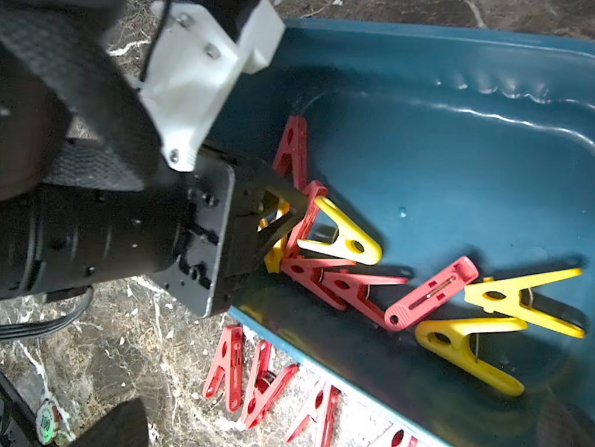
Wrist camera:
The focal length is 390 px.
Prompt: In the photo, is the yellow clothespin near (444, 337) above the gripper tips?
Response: Yes.

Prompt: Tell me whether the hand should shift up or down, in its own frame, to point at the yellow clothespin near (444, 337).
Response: Down.

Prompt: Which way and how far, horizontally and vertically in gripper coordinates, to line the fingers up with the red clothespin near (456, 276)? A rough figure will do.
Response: Right 62 millimeters; down 46 millimeters.

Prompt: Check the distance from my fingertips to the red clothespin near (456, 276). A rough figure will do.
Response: 135 millimeters.

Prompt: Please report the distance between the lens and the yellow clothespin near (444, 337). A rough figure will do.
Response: 221 millimeters.

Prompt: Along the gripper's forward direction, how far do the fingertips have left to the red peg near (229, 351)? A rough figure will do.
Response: 150 millimeters.

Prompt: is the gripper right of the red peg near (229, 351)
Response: Yes.

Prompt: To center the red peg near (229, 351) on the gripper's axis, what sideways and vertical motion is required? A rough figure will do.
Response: Left 83 millimeters; down 142 millimeters.

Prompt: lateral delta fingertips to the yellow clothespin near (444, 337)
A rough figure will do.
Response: Right 58 millimeters.

